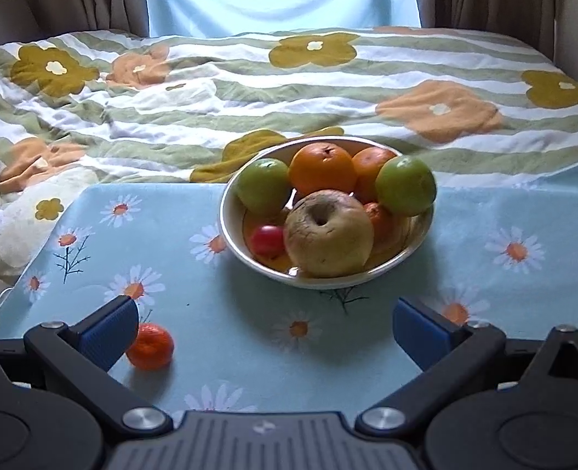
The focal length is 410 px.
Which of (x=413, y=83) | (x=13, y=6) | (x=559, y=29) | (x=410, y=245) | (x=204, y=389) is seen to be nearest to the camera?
(x=204, y=389)

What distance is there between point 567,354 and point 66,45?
1.594 meters

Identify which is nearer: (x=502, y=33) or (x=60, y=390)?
(x=60, y=390)

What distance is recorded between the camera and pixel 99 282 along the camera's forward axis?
36.8cm

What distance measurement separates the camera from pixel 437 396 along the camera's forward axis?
0.067m

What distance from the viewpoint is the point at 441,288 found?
1.061ft

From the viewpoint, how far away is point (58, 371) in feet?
0.224

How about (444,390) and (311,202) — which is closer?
(444,390)

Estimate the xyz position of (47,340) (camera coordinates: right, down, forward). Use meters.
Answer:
(-0.054, 0.025, 0.078)

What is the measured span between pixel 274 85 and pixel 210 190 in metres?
0.632

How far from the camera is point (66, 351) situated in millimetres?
76

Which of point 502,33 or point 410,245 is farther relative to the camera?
point 502,33

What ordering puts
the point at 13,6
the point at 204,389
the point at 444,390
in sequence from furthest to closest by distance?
the point at 13,6, the point at 204,389, the point at 444,390

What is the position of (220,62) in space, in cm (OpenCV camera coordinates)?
(-19.5, -49.7, 109.8)

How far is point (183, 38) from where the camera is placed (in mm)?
1207

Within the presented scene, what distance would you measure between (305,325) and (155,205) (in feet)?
0.754

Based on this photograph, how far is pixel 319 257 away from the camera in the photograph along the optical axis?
11.71 inches

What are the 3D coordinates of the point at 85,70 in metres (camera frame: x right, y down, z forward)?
(-0.685, -0.549, 1.174)

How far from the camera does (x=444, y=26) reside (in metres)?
1.320

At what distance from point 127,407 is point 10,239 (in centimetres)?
82.2

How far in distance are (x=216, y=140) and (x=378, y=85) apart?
0.418m

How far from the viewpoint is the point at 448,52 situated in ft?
3.360

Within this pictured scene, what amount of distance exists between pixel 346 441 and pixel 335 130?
76.8 cm
